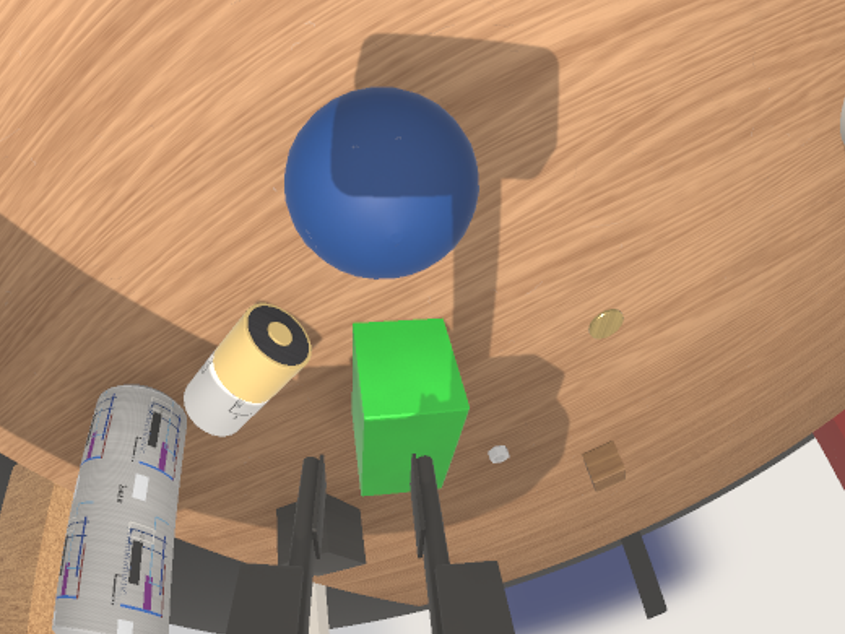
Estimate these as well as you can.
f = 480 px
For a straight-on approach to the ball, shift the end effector 0 cm to the right and 9 cm up.
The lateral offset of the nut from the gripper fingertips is 9 cm to the right.
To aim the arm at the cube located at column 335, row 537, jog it 2 cm to the left and 17 cm down.
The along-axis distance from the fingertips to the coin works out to 10 cm.
